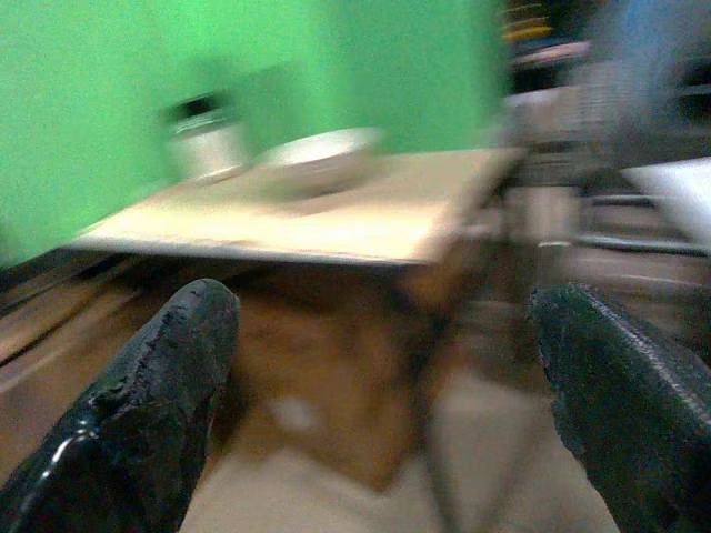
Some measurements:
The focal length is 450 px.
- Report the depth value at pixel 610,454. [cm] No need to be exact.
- 7 cm
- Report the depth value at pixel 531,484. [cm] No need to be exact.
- 82 cm
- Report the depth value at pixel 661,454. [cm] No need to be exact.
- 6 cm
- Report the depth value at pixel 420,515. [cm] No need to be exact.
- 82 cm
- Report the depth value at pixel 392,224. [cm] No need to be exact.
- 46 cm
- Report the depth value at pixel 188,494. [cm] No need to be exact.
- 7 cm
